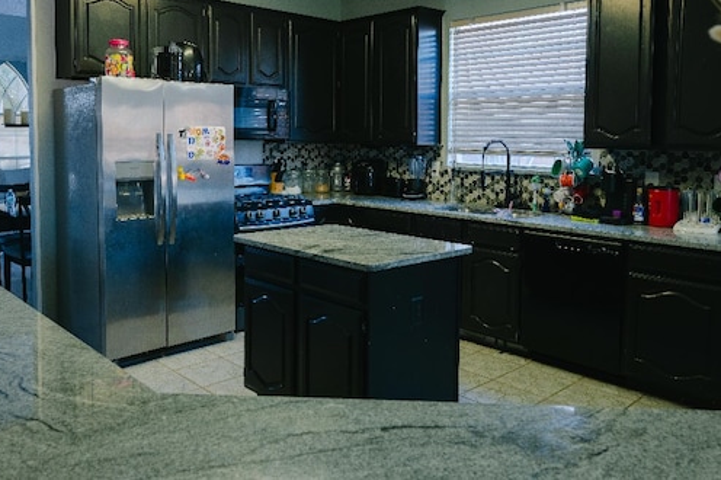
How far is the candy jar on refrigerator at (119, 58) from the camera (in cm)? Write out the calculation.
Opposite edges: (119, 38), (119, 77)
Real size ≈ 25.0 cm
Apparent size = 77 - 38 = 39 px
Focal length ≈ 620 px
Depth = focal length · real size / apparent size = 620 · 25.0 / 39 = 397.4 cm
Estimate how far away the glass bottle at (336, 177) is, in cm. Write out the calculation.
Opposite edges: (337, 162), (337, 192)
Real size ≈ 28.3 cm
Apparent size = 192 - 162 = 30 px
Depth = focal length · real size / apparent size = 620 · 28.3 / 30 = 584.9 cm
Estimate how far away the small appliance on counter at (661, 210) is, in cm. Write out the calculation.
Opposite edges: (663, 187), (663, 228)
Real size ≈ 24.2 cm
Apparent size = 228 - 187 = 41 px
Depth = focal length · real size / apparent size = 620 · 24.2 / 41 = 366.0 cm
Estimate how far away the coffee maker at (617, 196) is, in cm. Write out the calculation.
Opposite edges: (619, 169), (616, 224)
Real size ≈ 34.0 cm
Apparent size = √((619 - 616)² + (224 - 169)²) = 55 px
Depth = focal length · real size / apparent size = 620 · 34.0 / 55 = 383.3 cm
